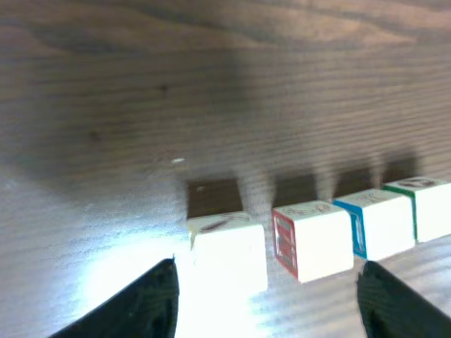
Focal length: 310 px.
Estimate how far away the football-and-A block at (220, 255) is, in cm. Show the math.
True size ≈ 3.0 cm
Edge pixels: (194, 259), (264, 250)
Size in the image = sqrt((264 - 194)^2 + (259 - 250)^2) = 71 px
Distance from the camera = focal length * true size / size in the image = 310 * 3.0 / 71 = 13.1 cm
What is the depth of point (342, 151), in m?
0.184
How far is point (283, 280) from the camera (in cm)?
17.7
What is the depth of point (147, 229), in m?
0.148
